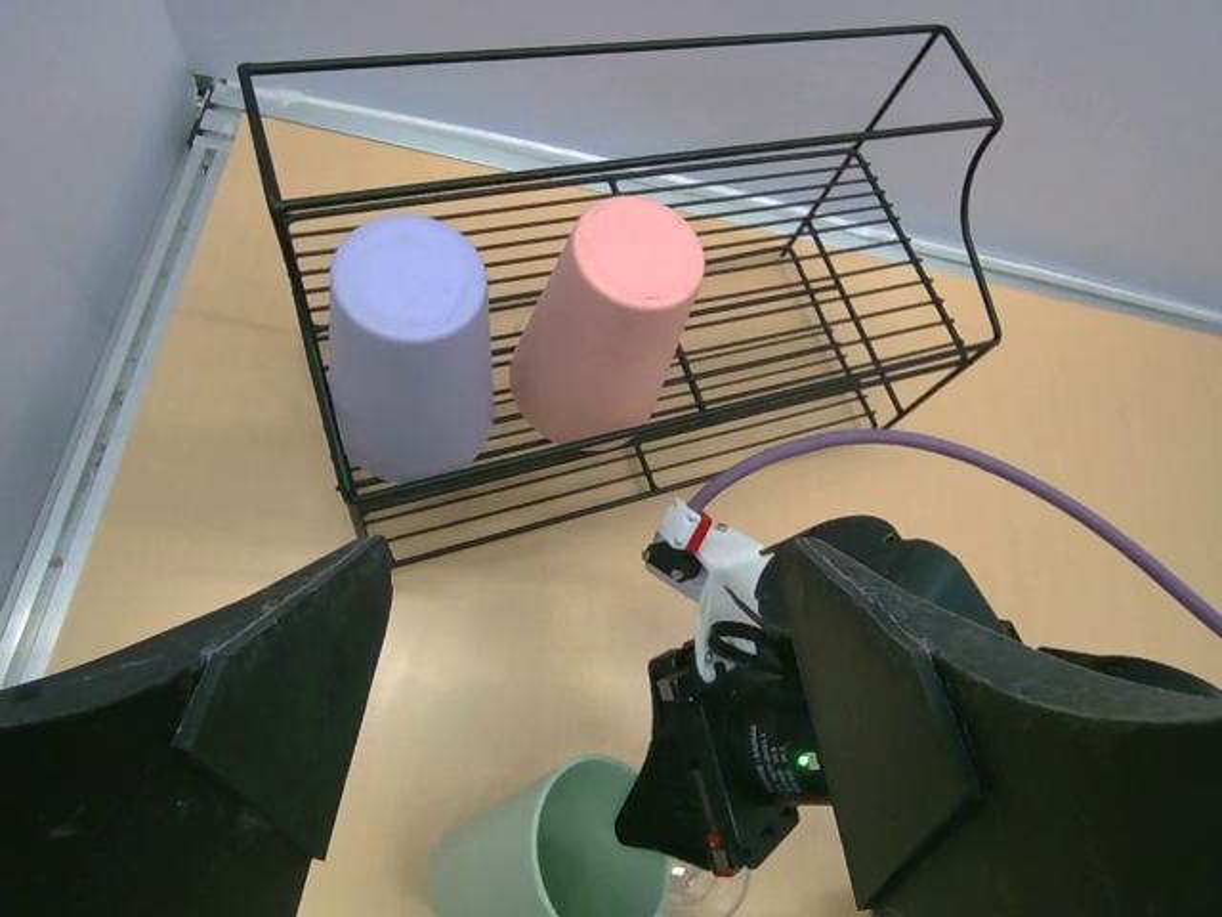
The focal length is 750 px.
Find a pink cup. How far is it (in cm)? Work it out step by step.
Location: (600, 339)
Edges: (542, 294), (674, 351)
Apparent size = sqrt((674 - 542)^2 + (351 - 294)^2) = 144 px
Actual size: about 6.8 cm
Depth = focal length * actual size / apparent size = 750 * 6.8 / 144 = 35.4 cm
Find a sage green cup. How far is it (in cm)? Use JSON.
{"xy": [579, 879], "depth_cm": 41.5}
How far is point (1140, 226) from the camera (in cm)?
72.4
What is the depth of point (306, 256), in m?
0.585
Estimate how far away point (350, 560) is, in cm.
13.1
